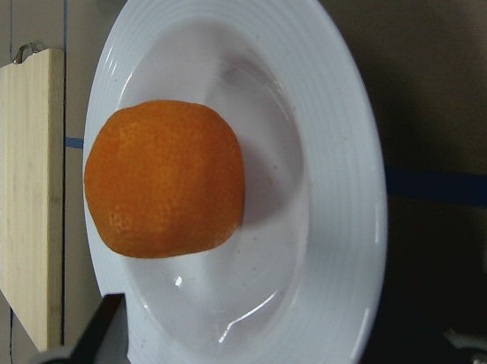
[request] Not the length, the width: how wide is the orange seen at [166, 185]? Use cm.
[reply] about 6.8 centimetres
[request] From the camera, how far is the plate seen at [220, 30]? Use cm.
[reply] about 17.9 centimetres
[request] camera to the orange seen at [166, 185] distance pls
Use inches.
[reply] about 6.2 inches
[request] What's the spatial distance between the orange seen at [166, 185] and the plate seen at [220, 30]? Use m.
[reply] about 0.073 metres
